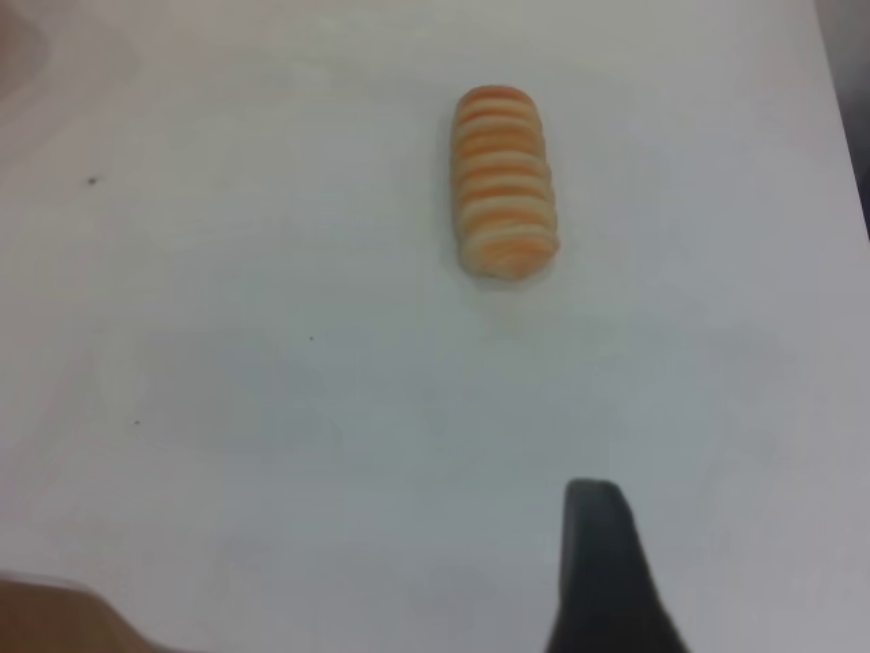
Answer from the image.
the bread aperture needed = 6.0 cm
viewer distance to the bread = 50.6 cm
